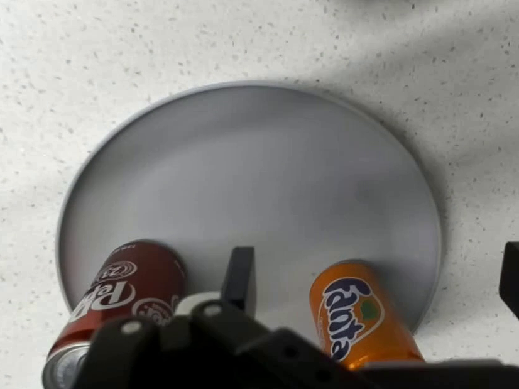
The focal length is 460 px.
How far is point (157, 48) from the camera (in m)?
0.27
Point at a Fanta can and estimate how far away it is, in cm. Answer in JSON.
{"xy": [365, 336], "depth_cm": 26.3}
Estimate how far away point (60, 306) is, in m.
0.34
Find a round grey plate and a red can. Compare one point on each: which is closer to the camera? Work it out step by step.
Round grey plate: pixel (247, 164), depth ~ 30.1 cm
Red can: pixel (139, 283), depth ~ 27.2 cm
Compare the depths: 27.2 < 30.1
Closer to the camera: red can
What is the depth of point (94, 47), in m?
0.27
